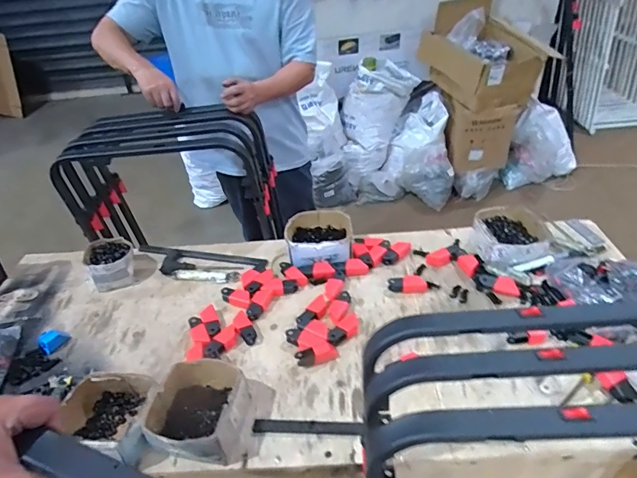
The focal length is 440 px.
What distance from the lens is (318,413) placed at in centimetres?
80.0

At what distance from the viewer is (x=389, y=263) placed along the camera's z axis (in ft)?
3.674

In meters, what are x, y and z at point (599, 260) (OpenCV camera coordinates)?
(0.672, 0.052, 1.052)

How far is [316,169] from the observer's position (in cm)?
262.5

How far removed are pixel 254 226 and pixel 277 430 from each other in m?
1.036

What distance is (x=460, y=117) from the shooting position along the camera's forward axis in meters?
2.709

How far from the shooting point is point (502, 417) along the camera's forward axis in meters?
0.435

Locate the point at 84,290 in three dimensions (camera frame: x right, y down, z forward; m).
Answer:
(-0.605, 0.133, 1.135)

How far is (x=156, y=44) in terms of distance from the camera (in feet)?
4.811

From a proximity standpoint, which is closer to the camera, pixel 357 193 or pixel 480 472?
pixel 480 472

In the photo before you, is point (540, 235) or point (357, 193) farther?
point (357, 193)

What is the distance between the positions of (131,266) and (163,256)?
0.314ft

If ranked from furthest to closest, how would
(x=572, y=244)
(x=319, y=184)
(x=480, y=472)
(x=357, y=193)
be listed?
(x=357, y=193), (x=319, y=184), (x=572, y=244), (x=480, y=472)

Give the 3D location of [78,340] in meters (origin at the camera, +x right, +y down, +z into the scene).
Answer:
(-0.547, 0.230, 0.999)

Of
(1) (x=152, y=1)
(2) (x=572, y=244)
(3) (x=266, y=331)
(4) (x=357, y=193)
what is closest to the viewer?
(3) (x=266, y=331)

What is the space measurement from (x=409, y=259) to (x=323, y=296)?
0.867 ft

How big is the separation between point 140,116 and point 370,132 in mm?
1756

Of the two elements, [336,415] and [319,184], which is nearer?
[336,415]

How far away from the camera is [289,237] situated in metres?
1.137

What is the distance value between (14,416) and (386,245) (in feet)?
2.965

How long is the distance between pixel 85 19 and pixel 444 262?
0.947 meters

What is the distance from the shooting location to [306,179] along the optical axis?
5.230 feet

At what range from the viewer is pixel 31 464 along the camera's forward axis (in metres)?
0.356
